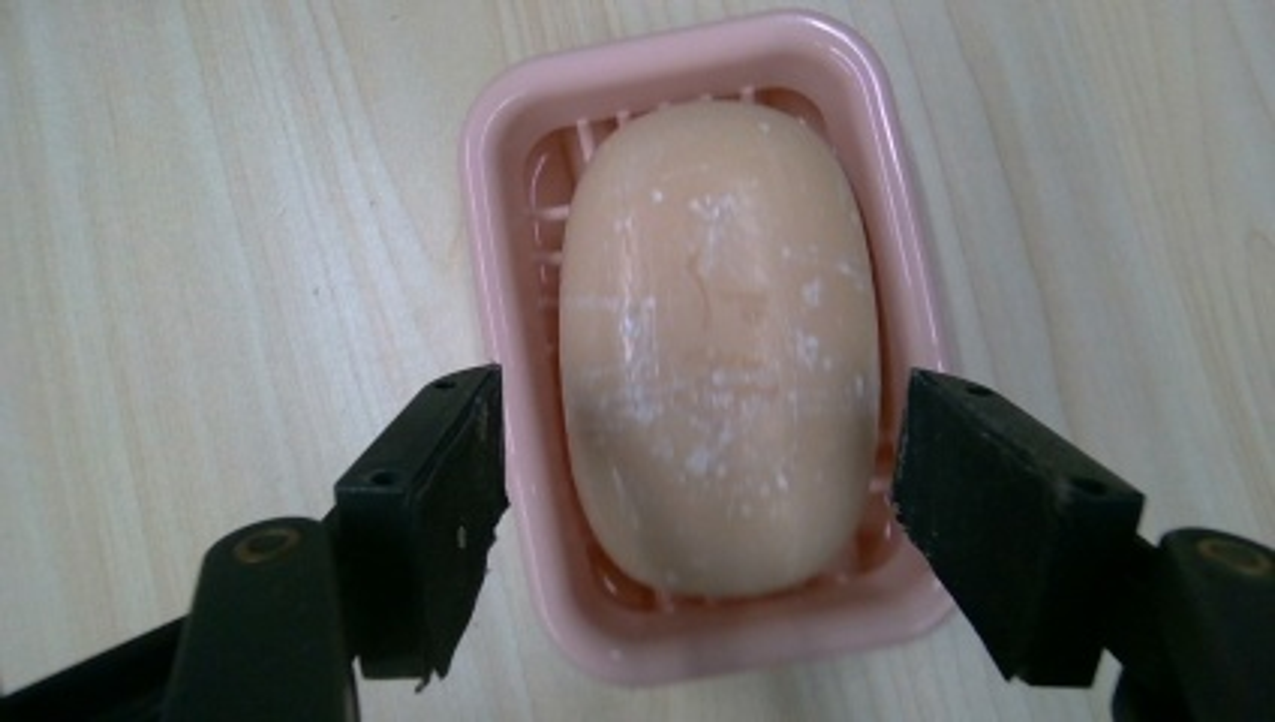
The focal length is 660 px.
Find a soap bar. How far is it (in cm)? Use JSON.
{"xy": [720, 362], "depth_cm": 11.0}
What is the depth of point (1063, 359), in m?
0.15
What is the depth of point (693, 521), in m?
0.11
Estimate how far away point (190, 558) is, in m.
0.16
